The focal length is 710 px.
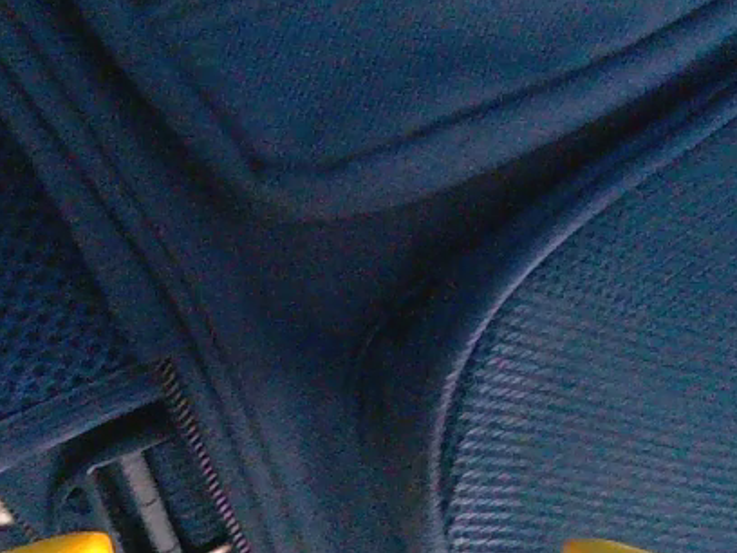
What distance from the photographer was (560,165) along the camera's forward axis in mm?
118

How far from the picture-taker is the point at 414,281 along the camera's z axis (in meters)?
0.108

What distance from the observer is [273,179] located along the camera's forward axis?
0.301 feet

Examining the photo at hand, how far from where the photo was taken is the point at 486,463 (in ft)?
0.331

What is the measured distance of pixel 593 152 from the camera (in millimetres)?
120

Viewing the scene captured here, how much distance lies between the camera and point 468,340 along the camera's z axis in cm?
9.9

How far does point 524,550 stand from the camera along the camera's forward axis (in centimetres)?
10.6
